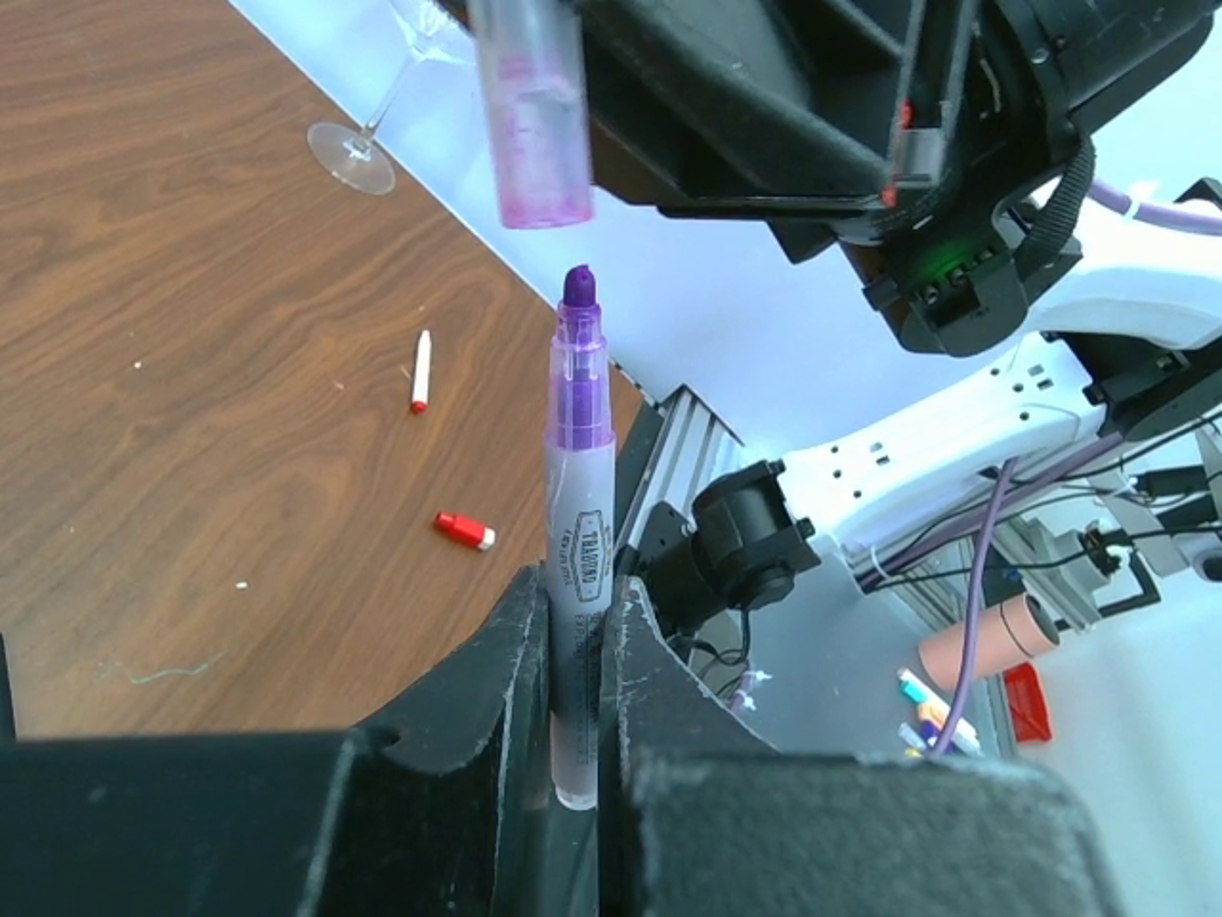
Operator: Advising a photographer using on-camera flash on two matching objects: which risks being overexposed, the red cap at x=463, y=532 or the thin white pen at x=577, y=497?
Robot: The thin white pen.
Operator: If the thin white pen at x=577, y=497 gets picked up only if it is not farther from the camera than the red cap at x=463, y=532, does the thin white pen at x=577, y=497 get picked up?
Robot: Yes.
